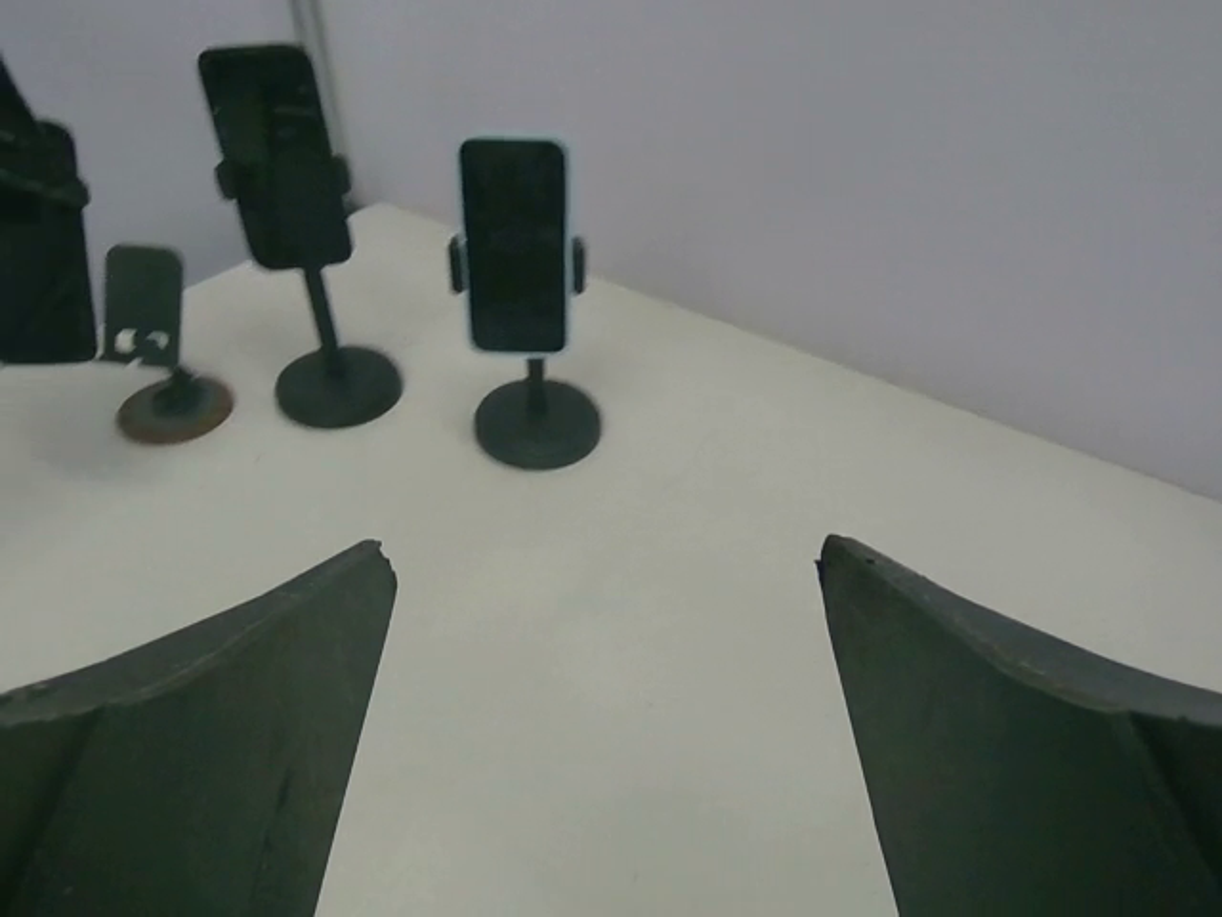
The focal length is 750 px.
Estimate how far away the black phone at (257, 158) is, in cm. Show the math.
Physical size ≈ 7.9 cm
Endpoints: (218, 166), (331, 146)
Size in pixels = sqrt((331 - 218)^2 + (166 - 146)^2) = 115 px
Distance = focal length * physical size / size in pixels = 750 * 7.9 / 115 = 51.5 cm
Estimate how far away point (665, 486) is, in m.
0.613
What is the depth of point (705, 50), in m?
0.656
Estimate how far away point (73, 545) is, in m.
0.539
